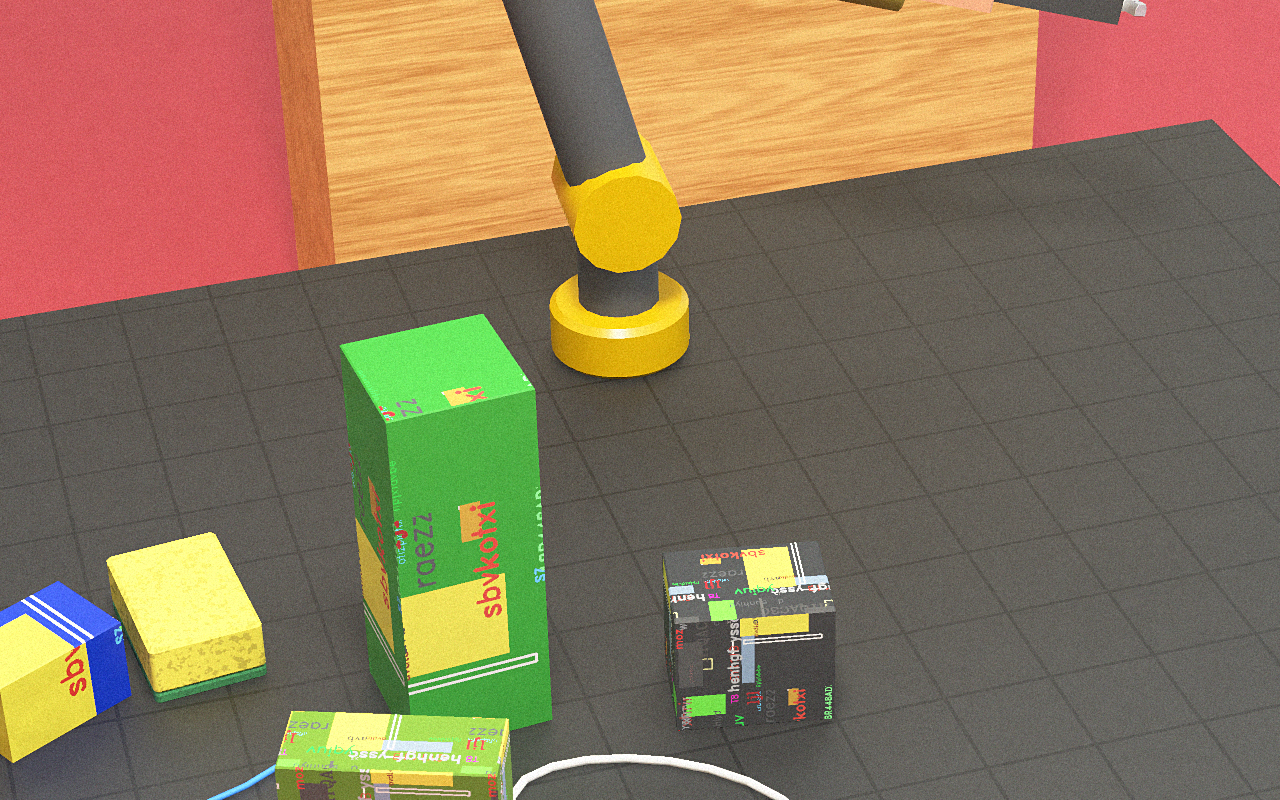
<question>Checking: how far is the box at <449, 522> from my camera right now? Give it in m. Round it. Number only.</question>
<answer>1.4</answer>
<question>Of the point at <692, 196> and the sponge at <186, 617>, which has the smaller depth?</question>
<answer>sponge at <186, 617></answer>
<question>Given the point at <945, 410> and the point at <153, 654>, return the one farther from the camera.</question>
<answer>point at <945, 410></answer>
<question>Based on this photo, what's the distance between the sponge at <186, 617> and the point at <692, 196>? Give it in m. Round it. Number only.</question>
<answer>1.4</answer>
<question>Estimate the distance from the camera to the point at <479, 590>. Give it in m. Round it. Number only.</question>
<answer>1.5</answer>
